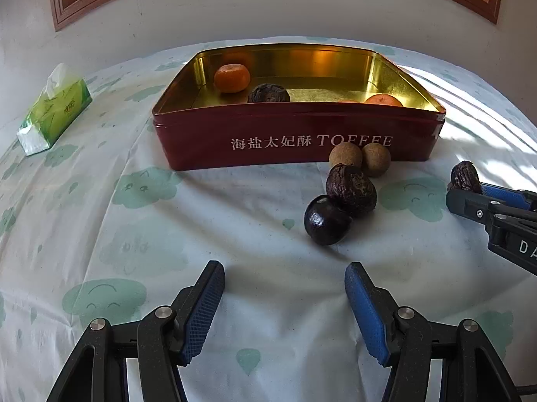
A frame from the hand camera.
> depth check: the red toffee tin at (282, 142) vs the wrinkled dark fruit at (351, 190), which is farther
red toffee tin
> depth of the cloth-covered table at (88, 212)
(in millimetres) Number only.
146
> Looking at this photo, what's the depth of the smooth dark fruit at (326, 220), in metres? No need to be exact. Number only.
0.12
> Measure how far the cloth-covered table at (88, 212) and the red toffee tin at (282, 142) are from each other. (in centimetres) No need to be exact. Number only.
17
